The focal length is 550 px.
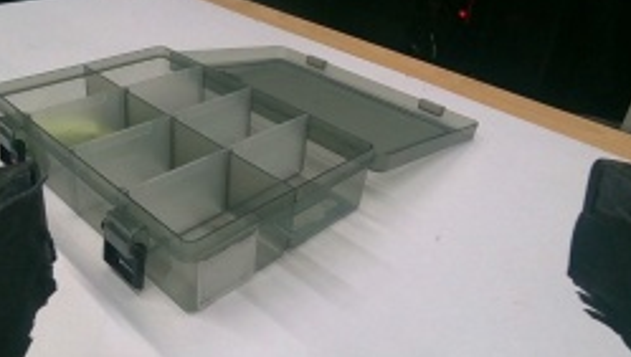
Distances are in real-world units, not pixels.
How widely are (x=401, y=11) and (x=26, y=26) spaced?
5.565 ft

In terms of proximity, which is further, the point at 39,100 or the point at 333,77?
the point at 333,77

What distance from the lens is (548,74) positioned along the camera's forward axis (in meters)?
1.97

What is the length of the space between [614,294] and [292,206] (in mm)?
180

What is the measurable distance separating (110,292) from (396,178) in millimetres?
192

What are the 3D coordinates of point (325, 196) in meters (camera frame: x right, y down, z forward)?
(0.004, 0.009, 0.284)

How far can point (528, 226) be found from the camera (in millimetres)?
335

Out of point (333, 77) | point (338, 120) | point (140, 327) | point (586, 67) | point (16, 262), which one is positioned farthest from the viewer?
point (586, 67)

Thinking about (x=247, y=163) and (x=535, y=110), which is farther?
(x=535, y=110)

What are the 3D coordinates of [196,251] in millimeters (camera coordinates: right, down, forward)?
(-48, 29, 220)

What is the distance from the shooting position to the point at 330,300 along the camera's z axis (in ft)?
0.86

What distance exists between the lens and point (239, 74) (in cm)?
46.0

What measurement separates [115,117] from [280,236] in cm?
14.1

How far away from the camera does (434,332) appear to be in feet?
0.83

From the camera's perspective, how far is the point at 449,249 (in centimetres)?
30.8

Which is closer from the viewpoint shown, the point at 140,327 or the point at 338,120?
the point at 140,327

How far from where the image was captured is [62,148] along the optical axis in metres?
0.27

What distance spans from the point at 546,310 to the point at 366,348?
0.10m

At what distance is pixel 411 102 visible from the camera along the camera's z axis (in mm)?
447

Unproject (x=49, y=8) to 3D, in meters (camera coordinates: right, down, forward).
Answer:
(-0.290, -0.185, 0.565)

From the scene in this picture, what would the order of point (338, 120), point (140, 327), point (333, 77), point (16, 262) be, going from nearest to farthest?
point (16, 262) → point (140, 327) → point (338, 120) → point (333, 77)

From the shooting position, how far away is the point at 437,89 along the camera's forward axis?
50.0cm

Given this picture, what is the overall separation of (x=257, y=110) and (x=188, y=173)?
0.324 ft
